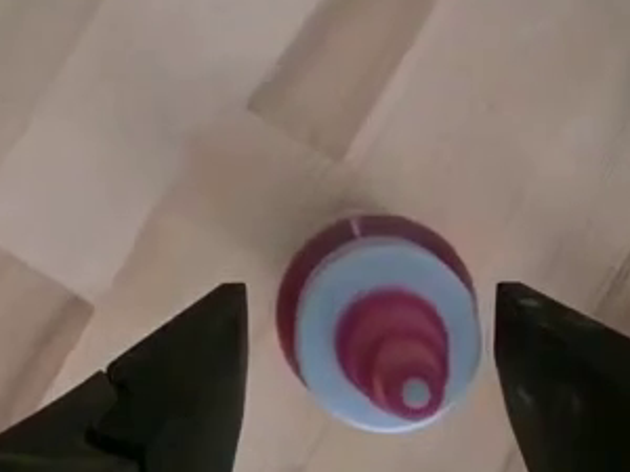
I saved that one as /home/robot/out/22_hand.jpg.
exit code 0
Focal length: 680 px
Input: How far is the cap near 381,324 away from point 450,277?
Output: Approximately 1.5 cm.
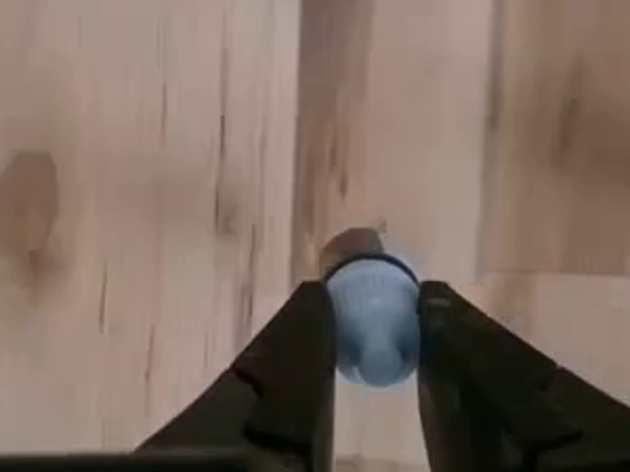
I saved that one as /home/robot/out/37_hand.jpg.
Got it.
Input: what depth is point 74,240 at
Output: Depth: 16.9 cm.
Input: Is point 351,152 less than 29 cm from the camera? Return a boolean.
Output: true
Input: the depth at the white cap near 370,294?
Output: Around 11.1 cm.
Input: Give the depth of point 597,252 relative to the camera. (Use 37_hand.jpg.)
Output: Around 16.4 cm.
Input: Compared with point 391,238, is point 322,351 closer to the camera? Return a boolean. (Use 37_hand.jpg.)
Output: true
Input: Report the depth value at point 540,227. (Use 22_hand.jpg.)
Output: The depth is 19.4 cm.
